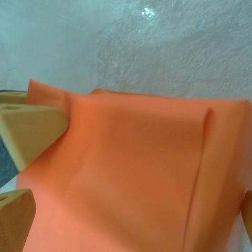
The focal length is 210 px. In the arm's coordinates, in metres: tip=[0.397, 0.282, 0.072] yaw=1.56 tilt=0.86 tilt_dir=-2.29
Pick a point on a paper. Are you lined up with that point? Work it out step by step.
Paper: pixel (138, 157)
Going straight down, the gripper lands at: (157, 192)
Offset right in the image: about -0.011 m
Offset up in the image: about 0.017 m
Image right, in the arm's axes = (cos(yaw), sin(yaw)) = (cos(1.56), sin(1.56)) = (0.011, 1.000)
Image up, in the arm's axes = (-sin(yaw), cos(yaw)) = (-1.000, 0.011)
Move = offset right * image right + offset up * image up = -0.011 * (0.011, 1.000) + 0.017 * (-1.000, 0.011) = (-0.017, -0.011) m
Goal = tip + move = (0.397, 0.282) + (-0.017, -0.011) = (0.380, 0.271) m
Distance to move = sqrt((-0.017)^2 + (-0.011)^2) = 0.02025 m
Lined up (within 0.02 m)? 0.02025 >= 0.02, so no
